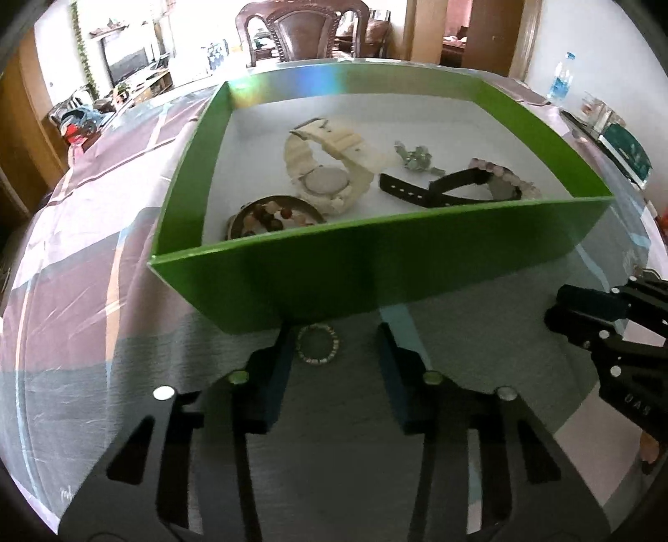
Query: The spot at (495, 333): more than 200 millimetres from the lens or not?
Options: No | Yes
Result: No
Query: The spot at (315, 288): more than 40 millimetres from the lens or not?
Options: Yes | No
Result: Yes
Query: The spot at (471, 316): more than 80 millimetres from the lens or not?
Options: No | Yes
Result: Yes
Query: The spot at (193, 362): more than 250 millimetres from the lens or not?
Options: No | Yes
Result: No
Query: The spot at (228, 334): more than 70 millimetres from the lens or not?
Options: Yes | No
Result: Yes
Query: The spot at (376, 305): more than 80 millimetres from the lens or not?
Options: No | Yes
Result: Yes
